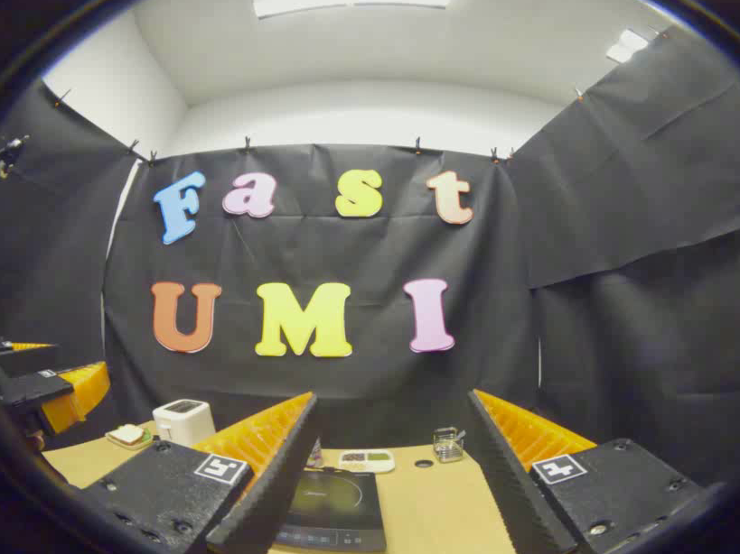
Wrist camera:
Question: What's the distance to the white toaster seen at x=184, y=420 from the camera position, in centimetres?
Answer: 61.9 cm

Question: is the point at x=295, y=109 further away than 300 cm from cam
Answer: No

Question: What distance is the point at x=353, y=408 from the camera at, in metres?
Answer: 0.952 m

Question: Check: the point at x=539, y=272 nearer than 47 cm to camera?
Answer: No

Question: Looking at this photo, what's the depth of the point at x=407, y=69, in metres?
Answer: 1.998 m

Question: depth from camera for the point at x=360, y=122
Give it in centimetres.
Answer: 185.5 cm

